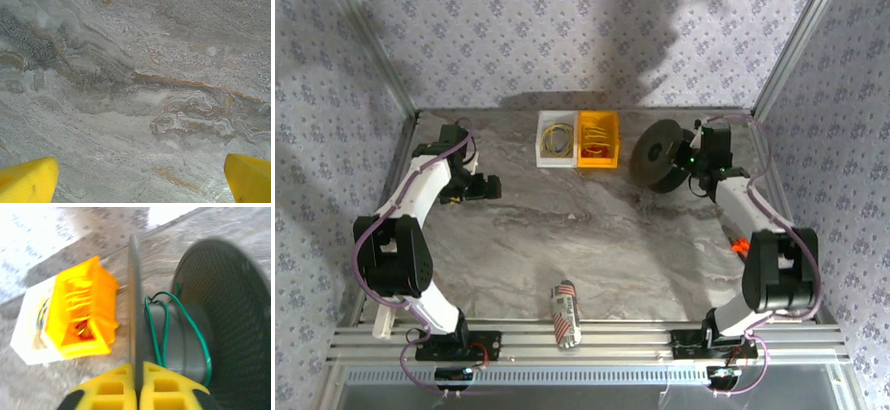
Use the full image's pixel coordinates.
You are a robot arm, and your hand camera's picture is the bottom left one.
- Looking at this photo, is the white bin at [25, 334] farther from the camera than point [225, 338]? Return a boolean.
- true
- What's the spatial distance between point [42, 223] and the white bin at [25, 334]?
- 25.7 cm or so.
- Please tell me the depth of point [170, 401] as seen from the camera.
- Depth: 5.9 cm.
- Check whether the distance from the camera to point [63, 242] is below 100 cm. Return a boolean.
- true
